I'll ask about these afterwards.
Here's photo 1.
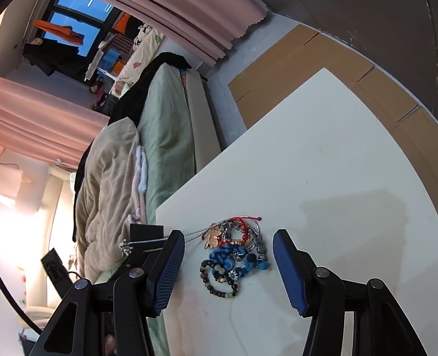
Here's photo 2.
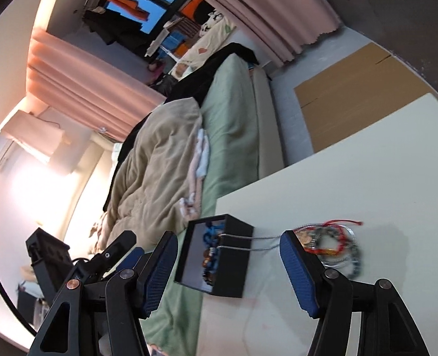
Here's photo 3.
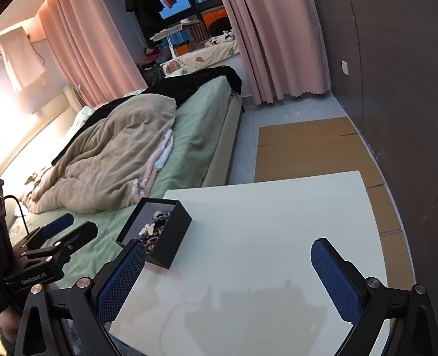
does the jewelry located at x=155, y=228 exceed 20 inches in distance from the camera Nope.
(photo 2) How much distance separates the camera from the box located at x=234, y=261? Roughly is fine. The distance from the camera to the box located at x=234, y=261 is 10 inches.
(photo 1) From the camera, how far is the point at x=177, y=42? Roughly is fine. The distance from the camera to the point at x=177, y=42 is 47 inches.
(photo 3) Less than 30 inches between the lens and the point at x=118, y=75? Nope.
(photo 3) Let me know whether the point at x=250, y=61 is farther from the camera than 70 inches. Nope.
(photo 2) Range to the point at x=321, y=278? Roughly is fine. From where the picture was taken, the point at x=321, y=278 is about 3 inches away.
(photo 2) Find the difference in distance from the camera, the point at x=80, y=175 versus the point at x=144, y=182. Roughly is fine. Taking the point at x=144, y=182 as the reference, the point at x=80, y=175 is farther away by 49 inches.
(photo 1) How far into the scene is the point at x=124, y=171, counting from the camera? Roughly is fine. Measured from the camera, the point at x=124, y=171 is 25 inches away.
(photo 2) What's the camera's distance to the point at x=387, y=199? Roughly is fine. The point at x=387, y=199 lies at roughly 6 inches from the camera.
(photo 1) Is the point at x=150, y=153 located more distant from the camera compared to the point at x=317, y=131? Yep.
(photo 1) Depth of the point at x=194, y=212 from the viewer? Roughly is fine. Looking through the camera, the point at x=194, y=212 is about 13 inches away.
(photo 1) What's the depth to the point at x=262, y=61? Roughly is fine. The z-distance from the camera to the point at x=262, y=61 is 42 inches.
